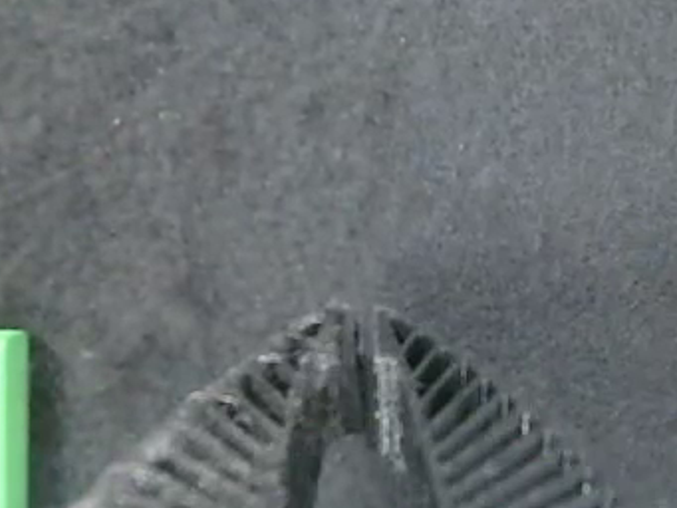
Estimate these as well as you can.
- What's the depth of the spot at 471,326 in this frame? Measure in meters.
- The depth is 0.135 m.
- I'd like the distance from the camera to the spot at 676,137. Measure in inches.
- That's 5.2 in.
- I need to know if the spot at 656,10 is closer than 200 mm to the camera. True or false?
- True
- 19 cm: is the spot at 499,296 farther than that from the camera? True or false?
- False
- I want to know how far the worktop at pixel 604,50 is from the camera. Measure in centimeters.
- Somewhere near 13.1 cm.
